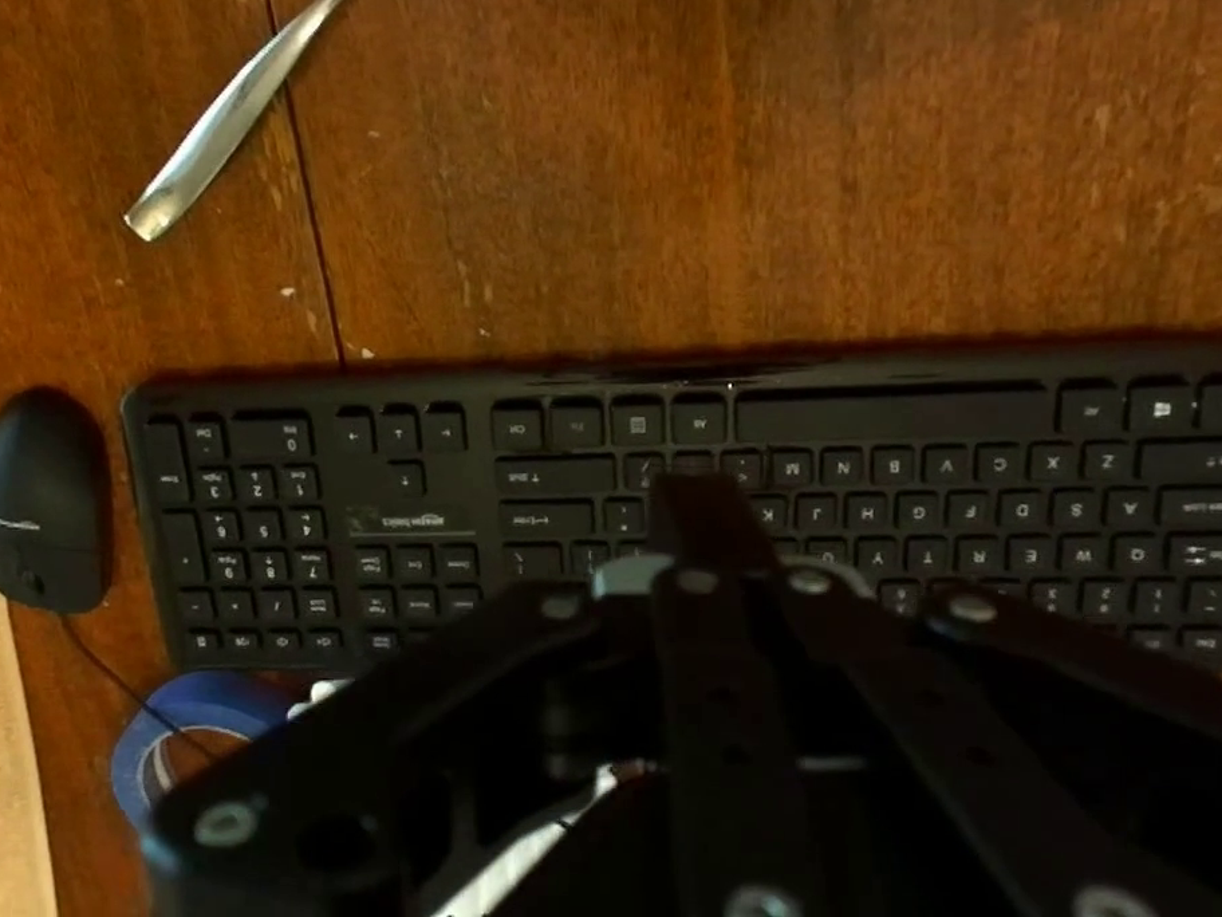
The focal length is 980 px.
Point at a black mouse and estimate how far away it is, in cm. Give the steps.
Location: (40, 498)
Edge pixels: (38, 388), (38, 607)
Size in the image = 607 - 388 = 219 px
Actual size ~ 10.3 cm
Depth = focal length * actual size / size in the image = 980 * 10.3 / 219 = 46.1 cm
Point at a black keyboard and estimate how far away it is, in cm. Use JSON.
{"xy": [437, 520], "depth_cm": 41.3}
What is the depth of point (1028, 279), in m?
0.36
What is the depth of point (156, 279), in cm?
40.3
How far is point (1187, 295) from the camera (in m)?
0.36
